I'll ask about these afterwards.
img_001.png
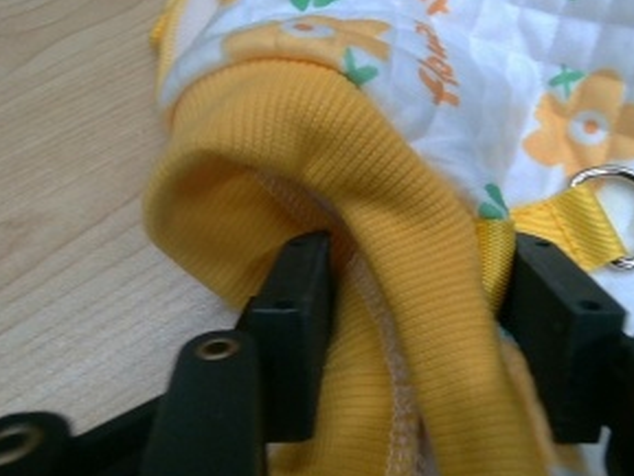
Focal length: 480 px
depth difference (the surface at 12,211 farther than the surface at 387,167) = 6 cm
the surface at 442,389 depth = 7 cm
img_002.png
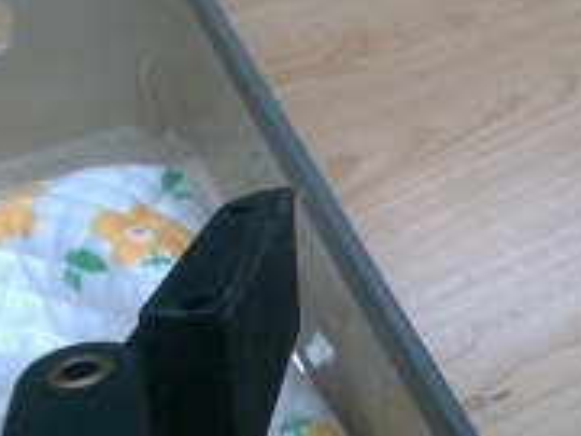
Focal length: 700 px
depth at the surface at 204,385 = 8 cm
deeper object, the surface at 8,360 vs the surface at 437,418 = The surface at 8,360
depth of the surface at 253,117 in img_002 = 20 cm
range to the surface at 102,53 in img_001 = 15 cm
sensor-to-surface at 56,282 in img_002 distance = 22 cm
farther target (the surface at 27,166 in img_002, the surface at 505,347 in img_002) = The surface at 27,166 in img_002
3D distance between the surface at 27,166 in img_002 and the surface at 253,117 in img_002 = 12 cm
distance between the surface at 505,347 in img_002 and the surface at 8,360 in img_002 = 16 cm
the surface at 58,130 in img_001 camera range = 14 cm
